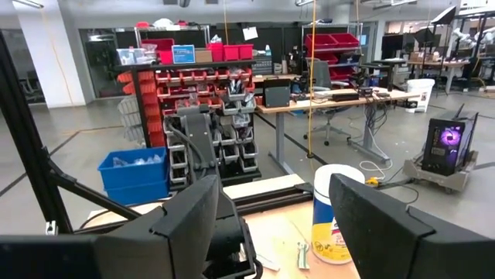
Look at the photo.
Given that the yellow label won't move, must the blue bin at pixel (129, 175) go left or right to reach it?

right

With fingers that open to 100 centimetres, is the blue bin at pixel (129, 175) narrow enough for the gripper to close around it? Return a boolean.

true

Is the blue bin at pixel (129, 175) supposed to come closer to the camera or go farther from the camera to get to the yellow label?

closer

